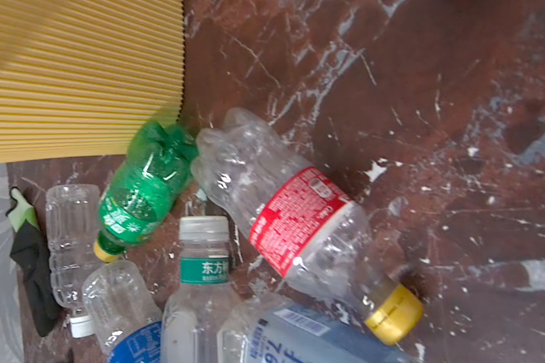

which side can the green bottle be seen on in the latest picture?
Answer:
Left.
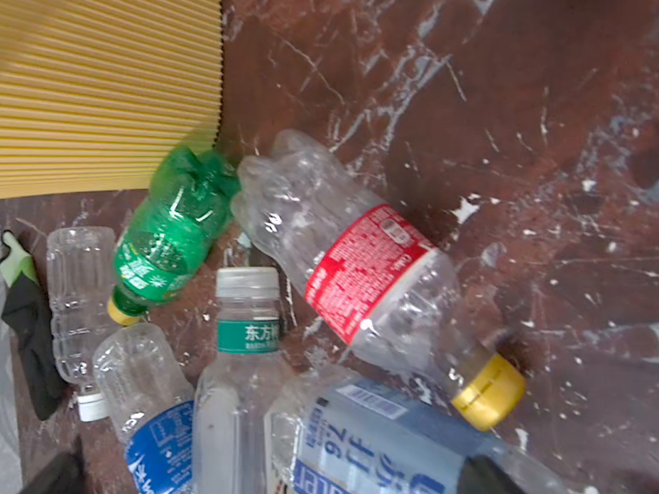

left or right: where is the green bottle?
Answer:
Left.
